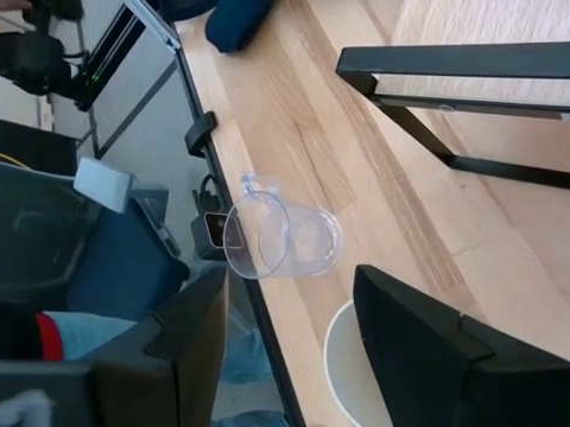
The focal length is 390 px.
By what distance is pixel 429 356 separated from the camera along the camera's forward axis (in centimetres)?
7.1

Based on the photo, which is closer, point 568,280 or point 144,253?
point 568,280

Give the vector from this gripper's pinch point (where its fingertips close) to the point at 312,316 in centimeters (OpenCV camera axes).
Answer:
(2.4, 7.8, 25.8)

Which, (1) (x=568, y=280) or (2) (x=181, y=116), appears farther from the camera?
(2) (x=181, y=116)

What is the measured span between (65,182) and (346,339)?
108.6 cm

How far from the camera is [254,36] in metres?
0.46

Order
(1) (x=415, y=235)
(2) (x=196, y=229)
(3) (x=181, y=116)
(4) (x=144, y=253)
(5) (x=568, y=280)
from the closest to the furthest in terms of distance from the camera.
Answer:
1. (5) (x=568, y=280)
2. (1) (x=415, y=235)
3. (2) (x=196, y=229)
4. (4) (x=144, y=253)
5. (3) (x=181, y=116)

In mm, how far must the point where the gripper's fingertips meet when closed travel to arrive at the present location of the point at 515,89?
119

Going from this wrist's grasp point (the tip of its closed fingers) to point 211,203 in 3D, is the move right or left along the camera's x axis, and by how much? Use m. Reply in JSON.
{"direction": "left", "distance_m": 0.085}

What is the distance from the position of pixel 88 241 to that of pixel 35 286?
228 mm

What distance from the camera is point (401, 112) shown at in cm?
21.9

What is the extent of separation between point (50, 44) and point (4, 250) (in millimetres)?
788

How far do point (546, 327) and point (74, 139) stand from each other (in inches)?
115.28

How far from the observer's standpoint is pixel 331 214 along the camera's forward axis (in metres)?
0.37

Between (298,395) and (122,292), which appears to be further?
(122,292)

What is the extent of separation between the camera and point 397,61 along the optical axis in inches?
5.94

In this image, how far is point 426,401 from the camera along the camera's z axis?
0.235 ft

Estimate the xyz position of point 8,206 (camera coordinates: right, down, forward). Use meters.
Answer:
(-0.797, -0.019, 1.041)

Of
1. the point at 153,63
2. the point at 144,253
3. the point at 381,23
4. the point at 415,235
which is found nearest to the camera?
the point at 415,235

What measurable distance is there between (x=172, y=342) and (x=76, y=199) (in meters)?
1.27

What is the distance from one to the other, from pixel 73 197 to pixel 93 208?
0.09m

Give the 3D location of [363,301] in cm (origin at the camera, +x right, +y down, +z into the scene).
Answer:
(2.0, 2.2, 9.9)

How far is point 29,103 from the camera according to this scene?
9.209 ft

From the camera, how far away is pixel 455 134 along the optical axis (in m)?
0.31

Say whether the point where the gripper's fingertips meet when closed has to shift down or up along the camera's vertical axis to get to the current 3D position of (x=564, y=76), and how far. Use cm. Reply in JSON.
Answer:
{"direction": "up", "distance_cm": 5.9}

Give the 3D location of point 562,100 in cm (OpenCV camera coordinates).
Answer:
(9.9, -4.1, 14.6)

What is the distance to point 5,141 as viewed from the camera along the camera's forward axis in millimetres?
2160
